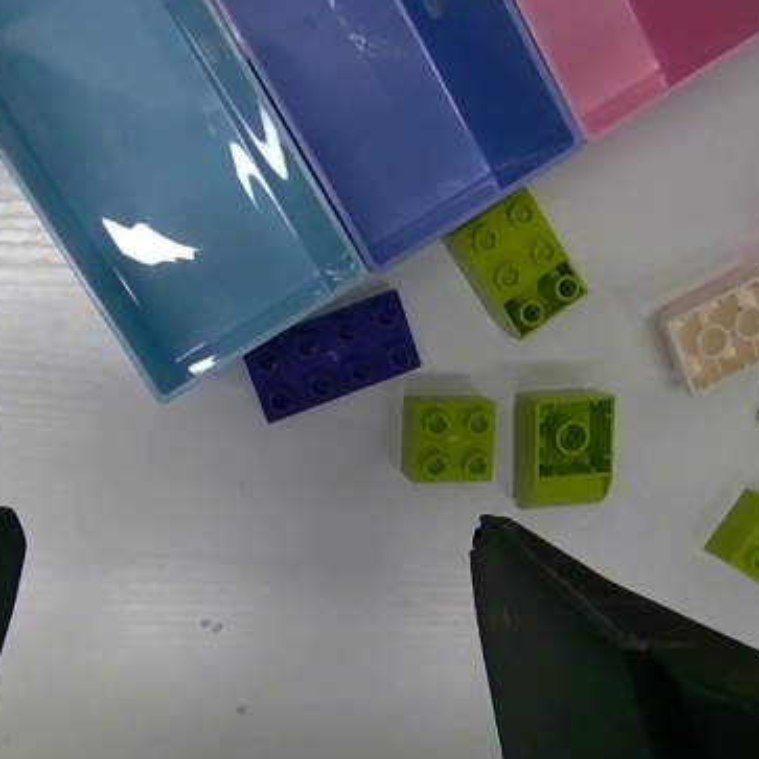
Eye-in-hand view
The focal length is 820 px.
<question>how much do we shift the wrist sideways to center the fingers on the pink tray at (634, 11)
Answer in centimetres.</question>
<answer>Right 13.9 cm</answer>
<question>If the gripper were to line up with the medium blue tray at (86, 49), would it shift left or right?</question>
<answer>Left</answer>
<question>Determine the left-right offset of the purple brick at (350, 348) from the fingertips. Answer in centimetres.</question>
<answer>Right 3.5 cm</answer>
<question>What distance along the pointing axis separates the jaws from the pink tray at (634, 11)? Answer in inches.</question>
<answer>Roughly 9.1 in</answer>
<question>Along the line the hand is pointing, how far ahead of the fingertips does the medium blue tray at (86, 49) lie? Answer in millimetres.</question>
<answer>Roughly 207 mm</answer>
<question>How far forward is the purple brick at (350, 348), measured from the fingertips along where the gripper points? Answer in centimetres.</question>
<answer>Roughly 14.2 cm</answer>
